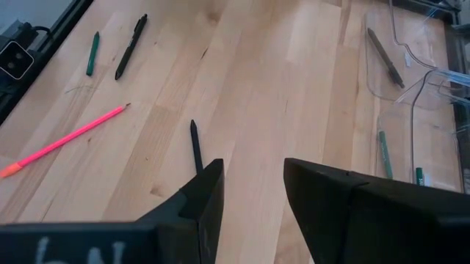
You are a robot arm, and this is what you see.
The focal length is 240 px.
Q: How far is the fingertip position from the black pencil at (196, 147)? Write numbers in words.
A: twenty-six centimetres
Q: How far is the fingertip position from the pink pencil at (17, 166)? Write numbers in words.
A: thirty-seven centimetres
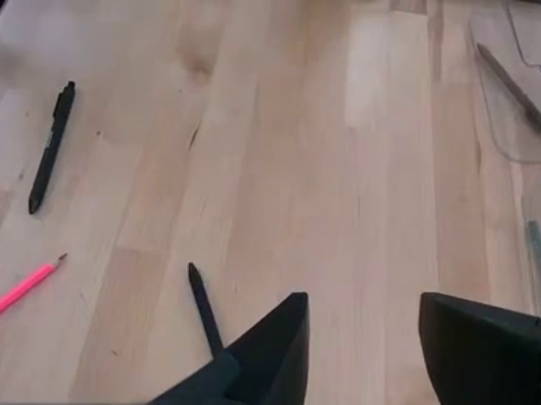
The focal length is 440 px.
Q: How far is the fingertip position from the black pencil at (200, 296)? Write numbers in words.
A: twenty-eight centimetres
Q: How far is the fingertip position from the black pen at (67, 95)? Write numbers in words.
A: forty-five centimetres
